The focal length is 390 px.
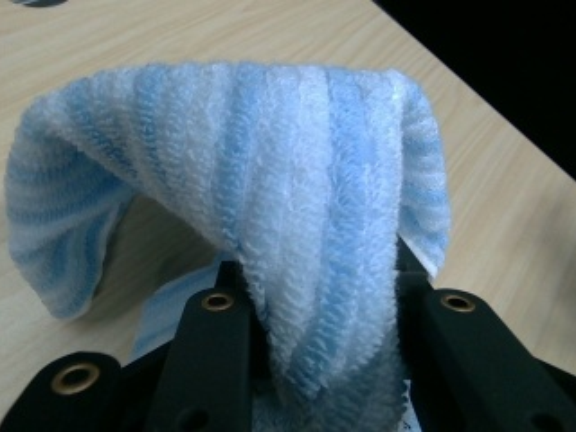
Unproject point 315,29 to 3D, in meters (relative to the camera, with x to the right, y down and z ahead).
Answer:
(0.024, -0.162, 0.337)

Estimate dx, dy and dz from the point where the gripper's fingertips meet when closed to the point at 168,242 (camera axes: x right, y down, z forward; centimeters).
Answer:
(-7.2, 0.8, 9.7)

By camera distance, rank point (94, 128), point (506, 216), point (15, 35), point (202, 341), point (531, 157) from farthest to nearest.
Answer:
point (531, 157) → point (506, 216) → point (15, 35) → point (94, 128) → point (202, 341)

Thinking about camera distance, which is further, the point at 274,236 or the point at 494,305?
the point at 494,305

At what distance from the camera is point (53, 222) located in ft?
0.376

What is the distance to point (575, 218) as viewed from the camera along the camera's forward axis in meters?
0.333

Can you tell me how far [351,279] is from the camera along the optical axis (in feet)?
0.241

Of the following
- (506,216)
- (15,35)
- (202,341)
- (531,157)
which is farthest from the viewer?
(531,157)

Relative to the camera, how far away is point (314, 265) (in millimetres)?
74

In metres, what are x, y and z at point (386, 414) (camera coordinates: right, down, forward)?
(0.019, 0.038, 0.074)

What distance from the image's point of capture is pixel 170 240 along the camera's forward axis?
0.210 metres

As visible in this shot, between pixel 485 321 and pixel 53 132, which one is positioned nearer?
pixel 485 321

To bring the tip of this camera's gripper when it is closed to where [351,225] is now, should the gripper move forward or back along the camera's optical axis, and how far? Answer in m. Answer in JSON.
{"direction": "back", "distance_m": 0.037}

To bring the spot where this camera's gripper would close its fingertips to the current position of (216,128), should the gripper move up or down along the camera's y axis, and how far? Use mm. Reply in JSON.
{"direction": "up", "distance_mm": 24}

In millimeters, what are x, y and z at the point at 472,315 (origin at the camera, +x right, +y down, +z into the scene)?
(33, 18, 71)

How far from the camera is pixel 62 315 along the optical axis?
0.165 meters

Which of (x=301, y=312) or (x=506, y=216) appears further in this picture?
(x=506, y=216)

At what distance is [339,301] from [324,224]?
0.015 m

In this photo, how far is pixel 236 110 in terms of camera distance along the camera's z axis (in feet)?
0.260

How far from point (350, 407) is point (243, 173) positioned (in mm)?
49

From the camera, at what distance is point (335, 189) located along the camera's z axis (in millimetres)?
77

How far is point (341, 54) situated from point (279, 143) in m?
0.287

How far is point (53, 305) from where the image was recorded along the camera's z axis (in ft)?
0.511

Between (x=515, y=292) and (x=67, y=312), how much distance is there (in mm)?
278

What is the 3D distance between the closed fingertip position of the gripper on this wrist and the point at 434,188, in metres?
0.037

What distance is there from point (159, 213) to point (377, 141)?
0.534 ft

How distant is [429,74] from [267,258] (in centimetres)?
34.4
